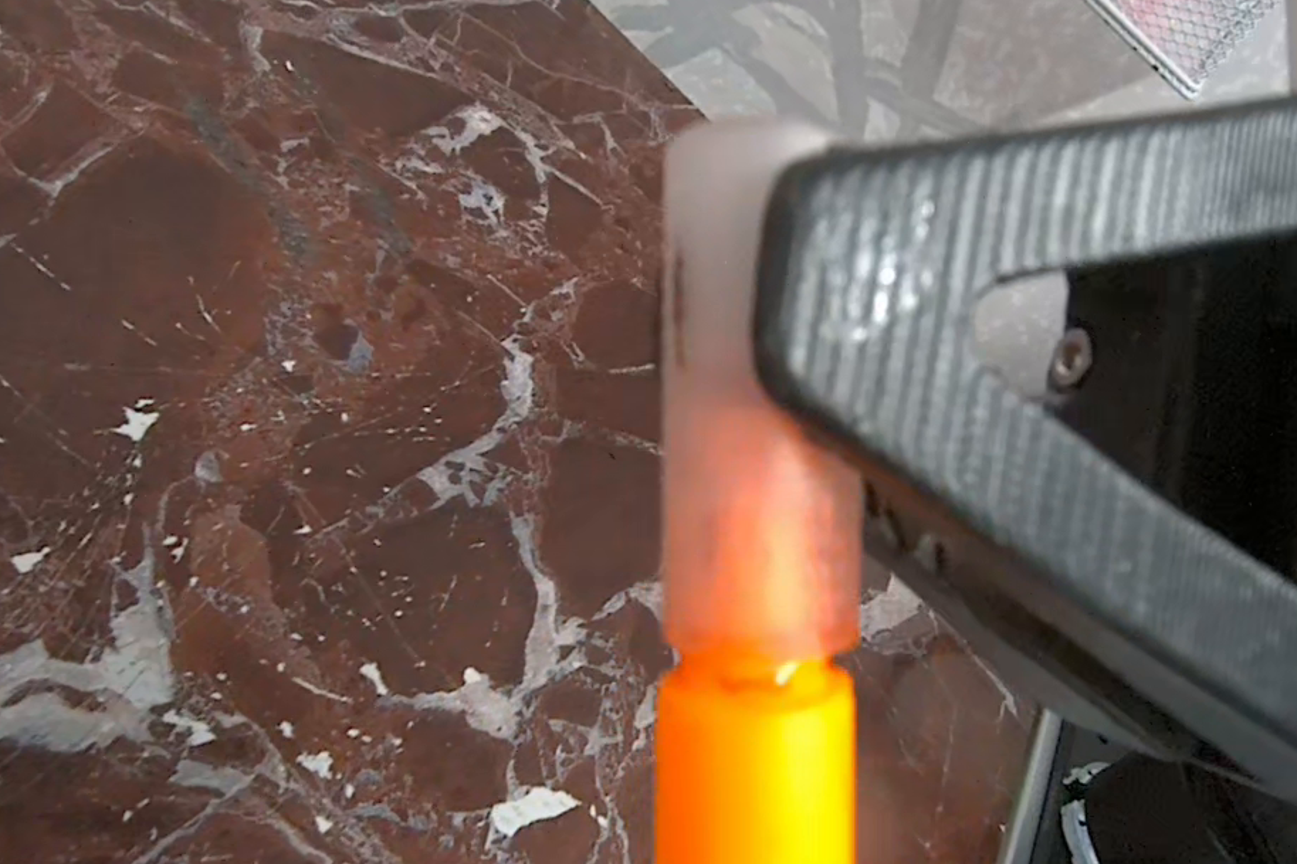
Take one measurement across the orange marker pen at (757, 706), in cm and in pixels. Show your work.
Physical size ≈ 1.4 cm
Edges: (659, 705), (854, 708)
Size in pixels = √((854 - 659)² + (708 - 705)²) = 195 px
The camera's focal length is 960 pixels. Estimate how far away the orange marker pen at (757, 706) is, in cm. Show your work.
Distance = focal length · physical size / size in pixels = 960 · 1.4 / 195 = 6.9 cm
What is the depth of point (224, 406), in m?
0.301
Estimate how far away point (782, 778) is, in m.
0.066
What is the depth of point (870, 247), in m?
0.063
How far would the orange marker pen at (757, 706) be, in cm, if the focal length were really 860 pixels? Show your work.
Distance = focal length · physical size / size in pixels = 860 · 1.4 / 195 = 6.2 cm
